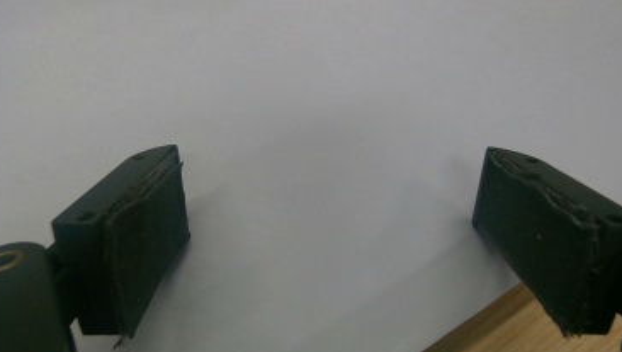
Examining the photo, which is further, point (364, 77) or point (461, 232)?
point (364, 77)

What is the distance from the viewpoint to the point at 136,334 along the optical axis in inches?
3.38

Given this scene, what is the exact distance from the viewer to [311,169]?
0.374 feet

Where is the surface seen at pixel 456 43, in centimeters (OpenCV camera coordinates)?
(6.0, -5.5, 15.1)

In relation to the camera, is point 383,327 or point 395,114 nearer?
point 383,327

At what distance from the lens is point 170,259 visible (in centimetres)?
8.2

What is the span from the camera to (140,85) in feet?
0.433

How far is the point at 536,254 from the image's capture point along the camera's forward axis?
0.070 meters

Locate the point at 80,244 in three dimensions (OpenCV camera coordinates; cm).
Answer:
(-3.6, 1.1, 5.6)

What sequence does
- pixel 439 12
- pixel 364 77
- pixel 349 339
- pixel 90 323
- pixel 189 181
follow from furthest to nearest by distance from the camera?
pixel 439 12 → pixel 364 77 → pixel 189 181 → pixel 349 339 → pixel 90 323

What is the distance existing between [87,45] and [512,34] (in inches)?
6.91

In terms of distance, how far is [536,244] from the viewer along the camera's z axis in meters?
0.070

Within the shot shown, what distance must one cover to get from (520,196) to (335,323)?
5.1cm

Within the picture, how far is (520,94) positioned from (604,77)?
38 millimetres

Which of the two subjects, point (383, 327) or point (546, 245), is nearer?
point (546, 245)

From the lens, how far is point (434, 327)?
3.54 inches

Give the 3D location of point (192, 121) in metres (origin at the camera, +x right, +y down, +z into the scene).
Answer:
(-0.040, -0.018, 0.123)

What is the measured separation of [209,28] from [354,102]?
0.071 meters

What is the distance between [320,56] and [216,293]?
0.314ft

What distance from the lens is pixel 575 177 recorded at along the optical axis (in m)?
0.116

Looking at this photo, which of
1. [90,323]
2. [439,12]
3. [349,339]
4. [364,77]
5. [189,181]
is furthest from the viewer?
[439,12]

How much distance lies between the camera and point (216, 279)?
0.309 feet

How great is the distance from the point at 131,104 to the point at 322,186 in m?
0.073
